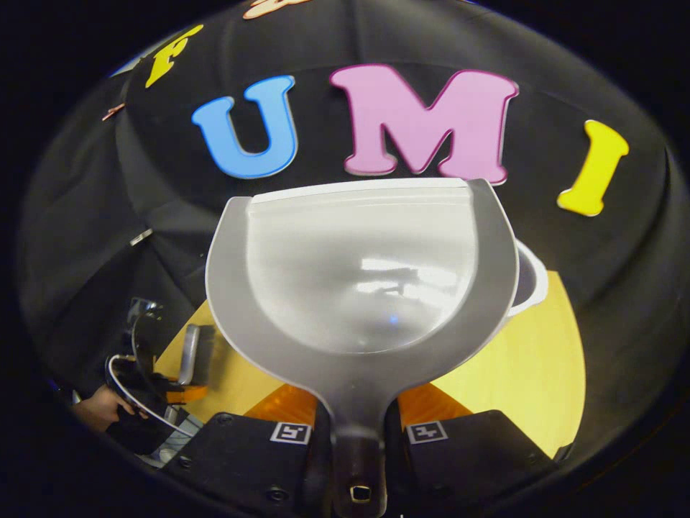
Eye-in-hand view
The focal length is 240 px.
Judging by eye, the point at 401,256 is 0.154m from the camera.
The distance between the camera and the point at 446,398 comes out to 0.082m.
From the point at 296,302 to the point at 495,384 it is 0.426m.
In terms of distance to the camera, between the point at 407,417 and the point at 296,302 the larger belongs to the point at 296,302.
